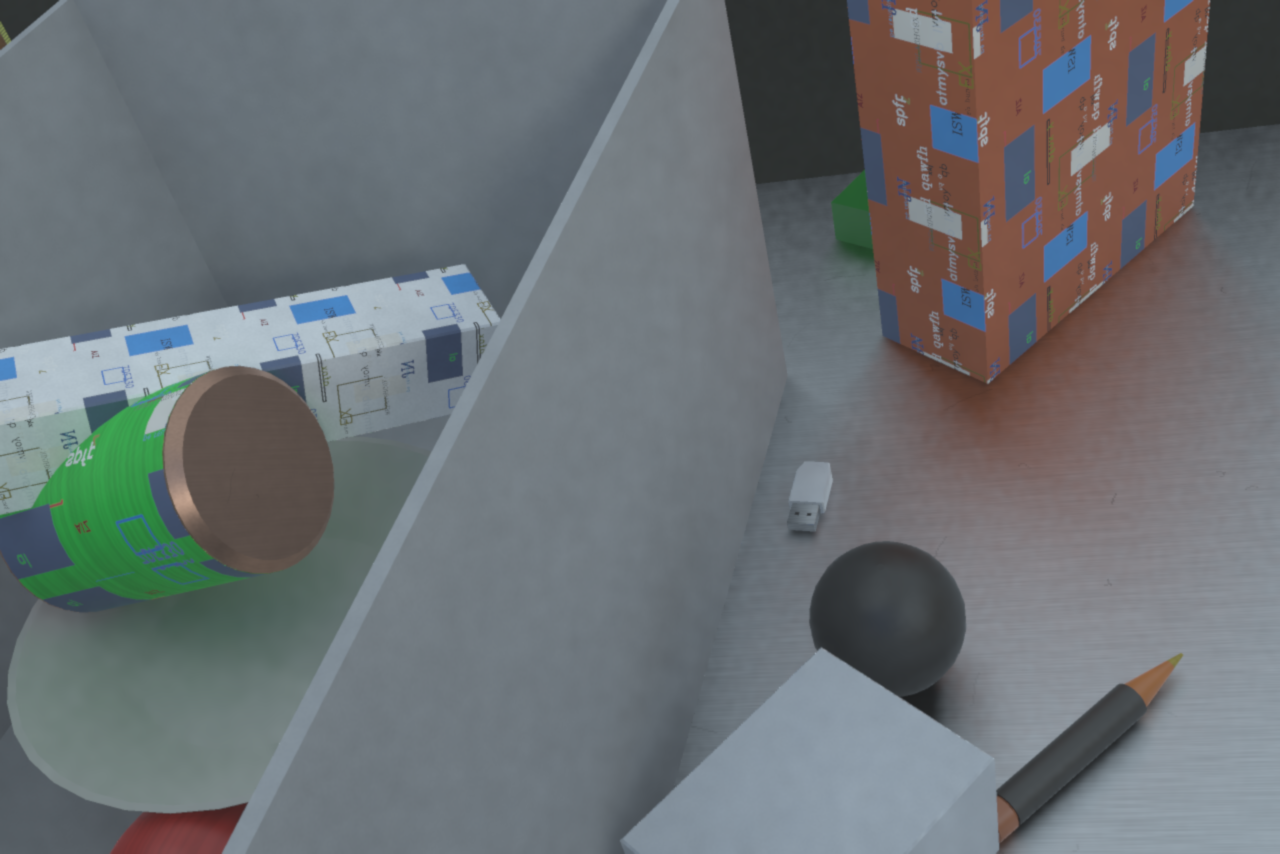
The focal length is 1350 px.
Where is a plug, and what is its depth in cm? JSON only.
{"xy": [809, 495], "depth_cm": 58.1}
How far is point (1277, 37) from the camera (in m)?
1.039
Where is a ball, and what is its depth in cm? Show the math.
Pixel: (890, 615)
Opposite edges: (823, 573), (959, 651)
Apparent size = √((959 - 823)² + (651 - 573)²) = 157 px
Physical size ≈ 5.4 cm
Distance = focal length × physical size / apparent size = 1350 × 5.4 / 157 = 46.4 cm
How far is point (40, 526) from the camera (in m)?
0.482
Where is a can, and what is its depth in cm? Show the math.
Pixel: (178, 496)
Opposite edges: (142, 398), (185, 591)
Apparent size = √((185 - 142)² + (591 - 398)²) = 198 px
Physical size ≈ 6.9 cm
Distance = focal length × physical size / apparent size = 1350 × 6.9 / 198 = 47.0 cm
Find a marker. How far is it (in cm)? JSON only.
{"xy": [1077, 747], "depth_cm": 46.0}
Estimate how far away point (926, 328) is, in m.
0.630
